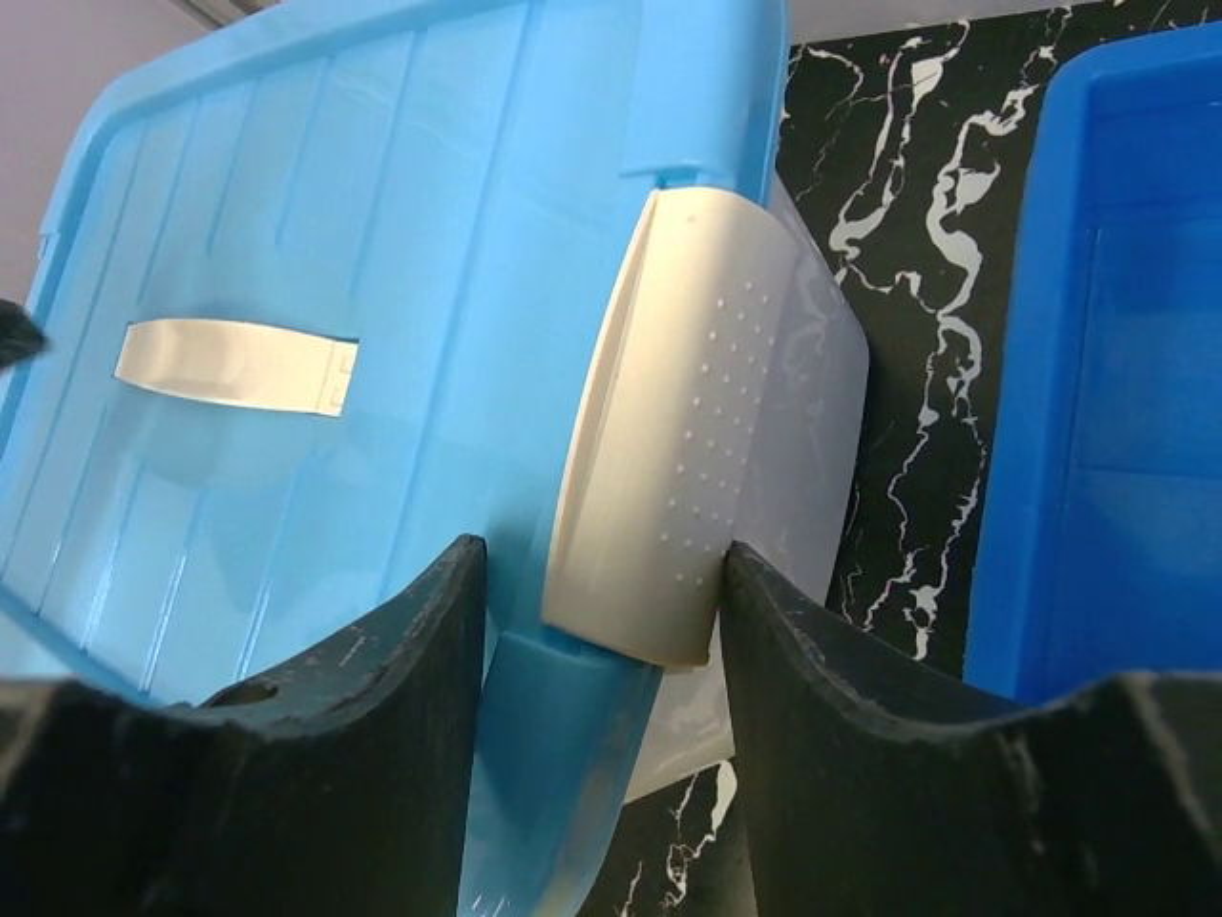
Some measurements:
Jaw opening for the dotted white latch at <659, 449>? I need it in cm. Format: JSON
Answer: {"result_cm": 3.1}
How long is the dotted white latch at <659, 449>? I need it in cm. Format: JSON
Answer: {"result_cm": 8.3}
How far do you reckon the blue lid at <413, 180> is from the dotted white latch at <659, 449>? I need it in cm. Format: JSON
Answer: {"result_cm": 11.2}
Which is the more faraway one, the dotted white latch at <659, 449> or the blue lid at <413, 180>? Format: JSON
Answer: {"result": "blue lid"}
